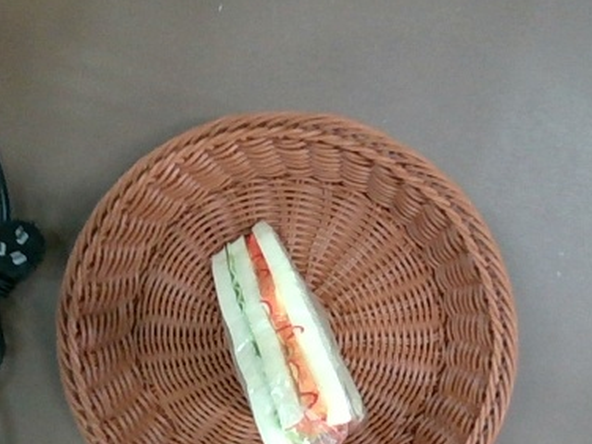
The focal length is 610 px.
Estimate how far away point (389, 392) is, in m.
0.428
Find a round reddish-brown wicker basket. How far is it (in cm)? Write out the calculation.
Location: (395, 252)
Edge pixels: (59, 336), (515, 336)
Apparent span = 515 - 59 = 456 px
Real span: about 28.9 cm
Depth = focal length * real span / apparent span = 610 * 28.9 / 456 = 38.7 cm
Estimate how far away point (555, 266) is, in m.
0.422
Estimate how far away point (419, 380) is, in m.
0.425
